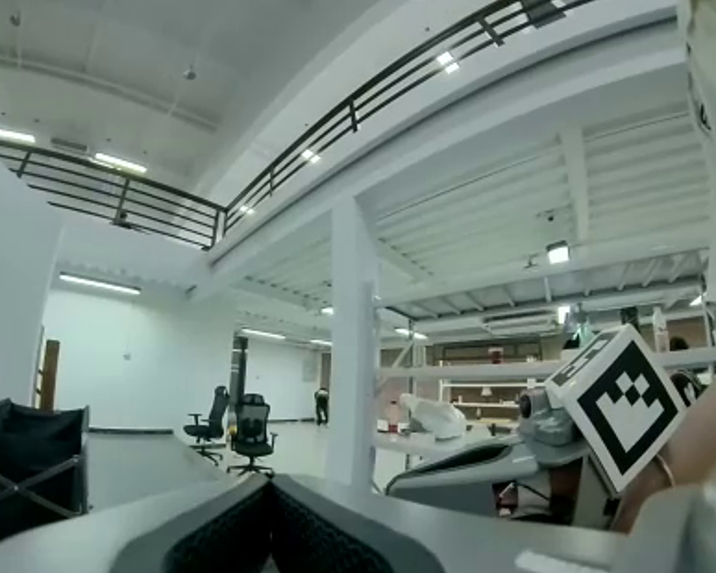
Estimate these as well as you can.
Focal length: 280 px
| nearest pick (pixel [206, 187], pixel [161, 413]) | pixel [161, 413] |
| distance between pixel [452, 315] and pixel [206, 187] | 16.1ft |
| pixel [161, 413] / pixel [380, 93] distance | 16.6ft |
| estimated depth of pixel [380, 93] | 8.2ft |
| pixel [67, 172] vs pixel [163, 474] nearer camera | pixel [163, 474] |
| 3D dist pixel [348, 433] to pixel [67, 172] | 14.3ft |
